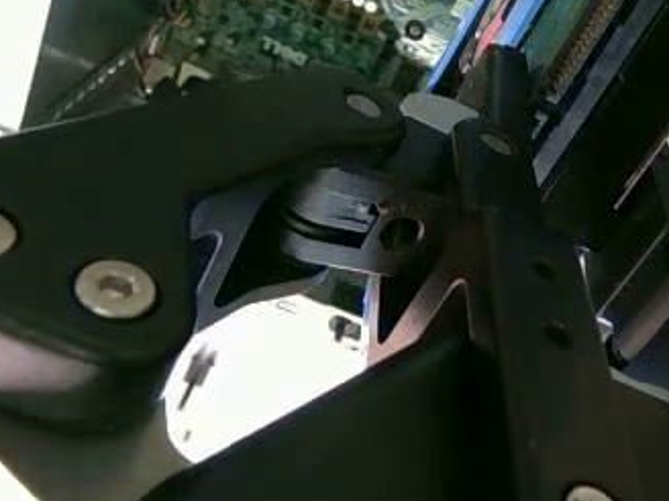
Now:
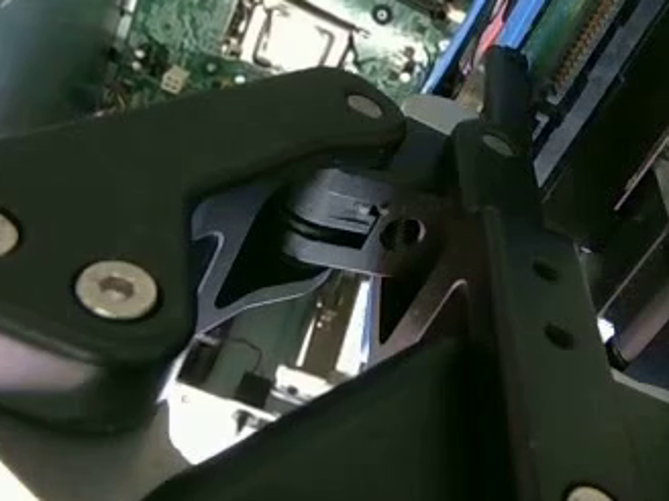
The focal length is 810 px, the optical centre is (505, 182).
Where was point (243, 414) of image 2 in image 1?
[341, 321]
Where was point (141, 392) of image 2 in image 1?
on the gripper
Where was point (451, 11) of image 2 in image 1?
out of view
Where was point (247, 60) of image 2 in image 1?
out of view
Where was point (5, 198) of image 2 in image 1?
on the gripper
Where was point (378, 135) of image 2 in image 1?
on the gripper
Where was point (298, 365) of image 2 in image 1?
hidden
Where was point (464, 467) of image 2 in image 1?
on the gripper
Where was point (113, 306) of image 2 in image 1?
on the gripper
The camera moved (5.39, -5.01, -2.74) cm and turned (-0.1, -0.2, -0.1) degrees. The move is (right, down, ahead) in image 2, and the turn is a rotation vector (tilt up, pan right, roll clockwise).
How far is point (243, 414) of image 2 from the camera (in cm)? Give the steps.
Same point in image 1: (341, 321)
Lens distortion: small
Corrected for the turn = (341, 321) rotated by (0.1, 0.2, 0.1) degrees = (344, 319)
Parallax in x = 344 − 243 = 101 px
Pixels from centre = 344 − 505 = -161 px
Depth = (focal length × move right − pixels from centre × move ahead) ÷ parallax = (810 × 5.39 − (-161) × (-2.74)) ÷ 101 = (4365.9 − 441.14) ÷ 101 = 3924.76 ÷ 101 = 38.9 cm
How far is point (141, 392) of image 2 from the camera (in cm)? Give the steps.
Same point in image 1: it moves with the camera, so can't triangulate
Depth by eye ≈ 6.6 cm
